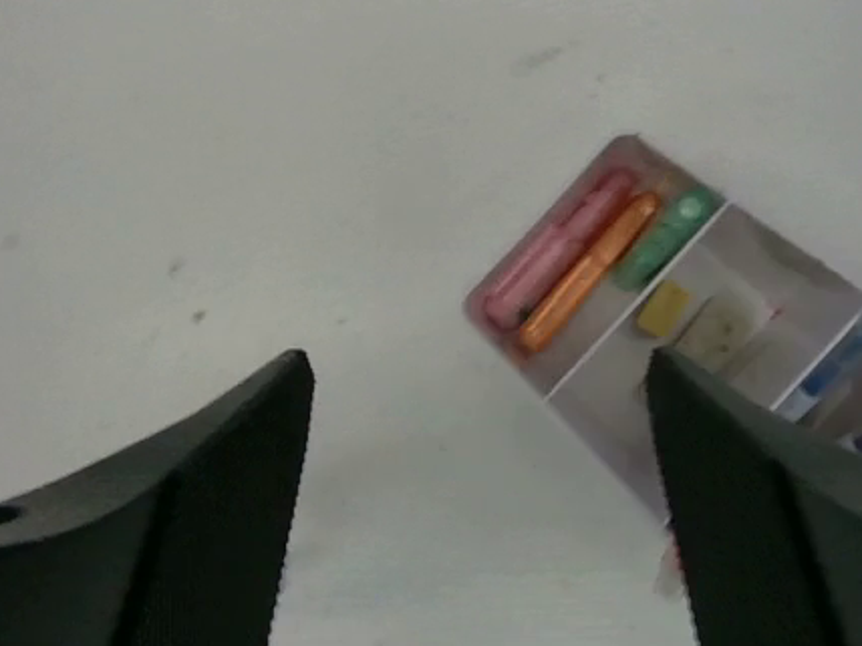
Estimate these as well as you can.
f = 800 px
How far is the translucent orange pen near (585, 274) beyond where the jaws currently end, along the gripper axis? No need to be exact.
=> 4 inches
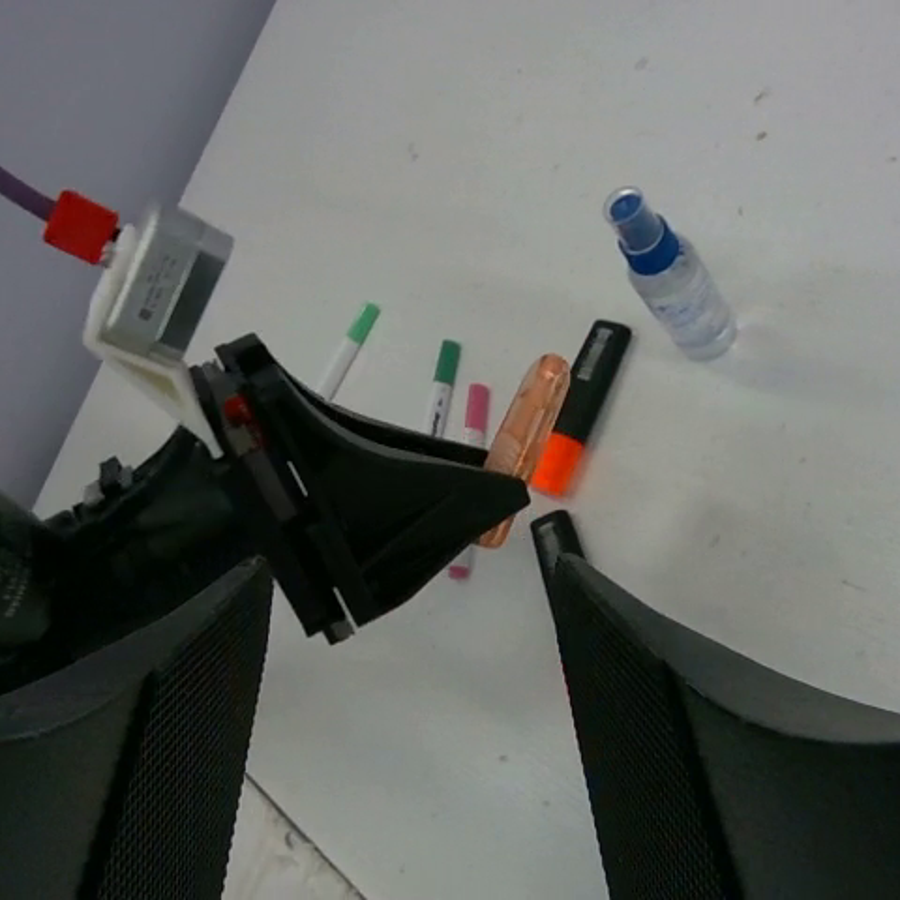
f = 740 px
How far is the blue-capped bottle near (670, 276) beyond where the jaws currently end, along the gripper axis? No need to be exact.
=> 7 inches
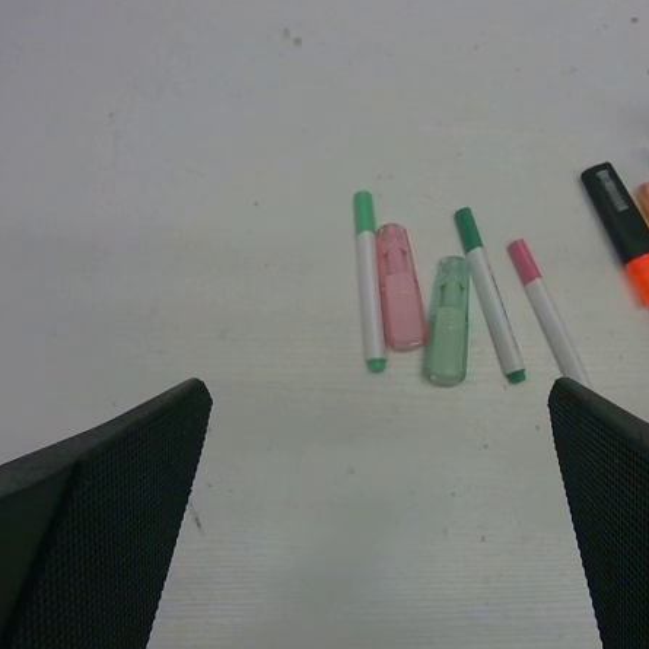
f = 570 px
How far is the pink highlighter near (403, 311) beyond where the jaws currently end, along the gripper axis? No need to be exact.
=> 7 inches
